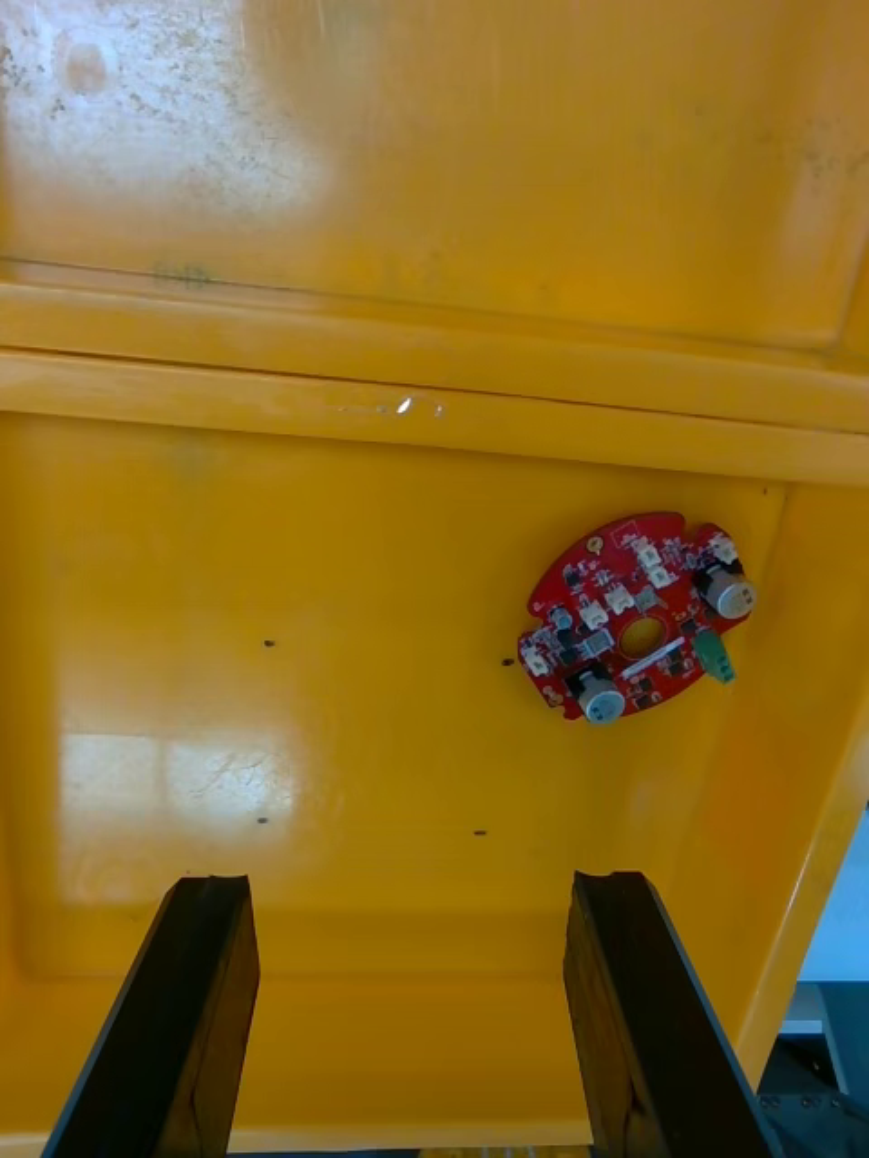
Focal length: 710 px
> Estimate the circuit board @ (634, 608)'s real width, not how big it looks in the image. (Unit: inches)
3.4
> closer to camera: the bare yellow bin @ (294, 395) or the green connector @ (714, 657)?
bare yellow bin
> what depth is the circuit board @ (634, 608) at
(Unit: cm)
27.1
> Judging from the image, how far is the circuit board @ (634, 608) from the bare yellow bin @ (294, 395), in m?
0.158
